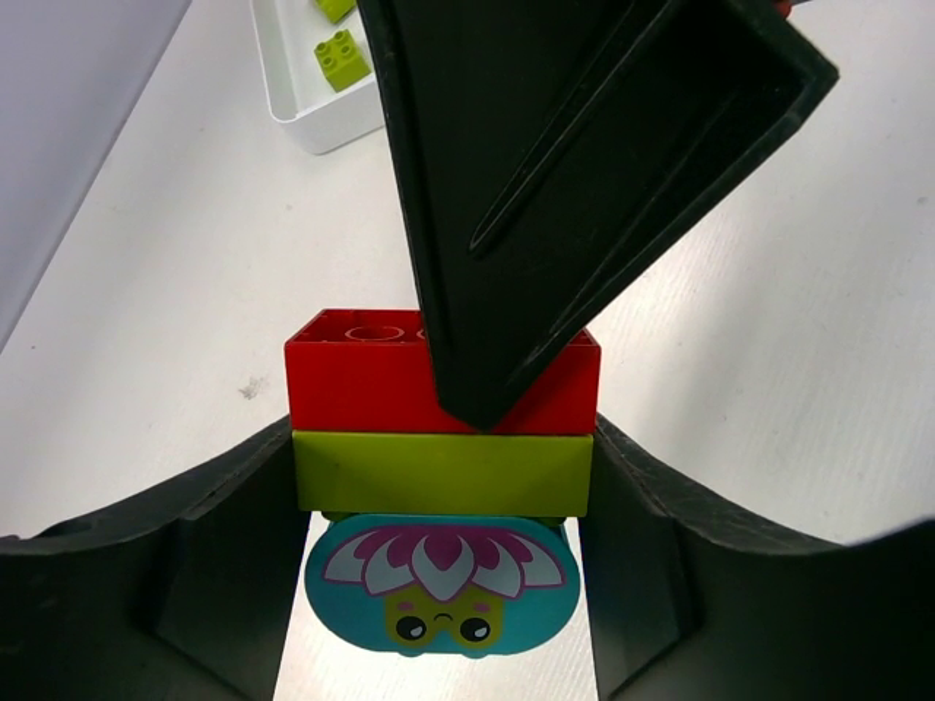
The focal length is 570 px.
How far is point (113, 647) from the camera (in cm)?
6.4
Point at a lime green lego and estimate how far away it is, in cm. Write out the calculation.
Position in the image: (358, 473)
Edge pixels: (296, 472), (588, 477)
Span in pixels = sqrt((588 - 296)^2 + (477 - 472)^2) = 292 px
Physical span: about 6.2 cm
Distance = focal length * physical span / span in pixels = 570 * 6.2 / 292 = 12.1 cm
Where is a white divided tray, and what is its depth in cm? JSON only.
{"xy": [323, 117], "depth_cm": 39.9}
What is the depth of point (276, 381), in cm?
39.6
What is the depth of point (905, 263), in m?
0.299
